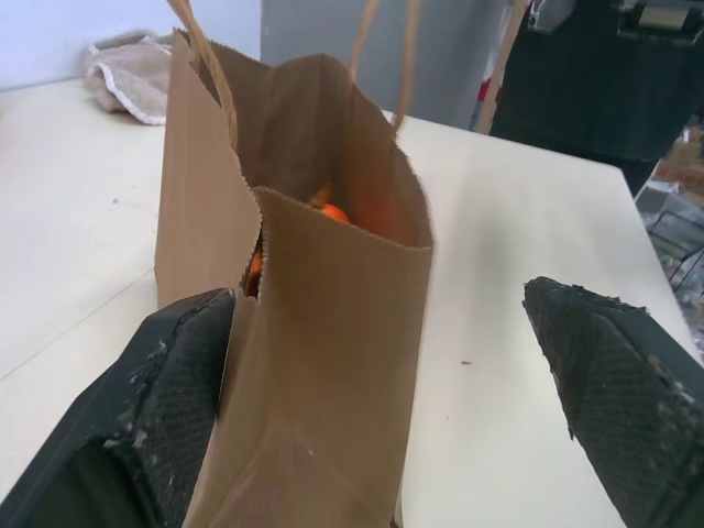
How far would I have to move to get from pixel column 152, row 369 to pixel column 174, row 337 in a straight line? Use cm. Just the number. 0.7
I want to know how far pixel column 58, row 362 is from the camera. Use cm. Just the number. 24.2
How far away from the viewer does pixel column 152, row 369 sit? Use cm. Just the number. 6.3
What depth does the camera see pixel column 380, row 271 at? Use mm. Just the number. 105
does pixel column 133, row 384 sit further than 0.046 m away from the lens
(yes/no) Yes
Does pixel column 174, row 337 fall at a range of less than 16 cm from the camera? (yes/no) Yes
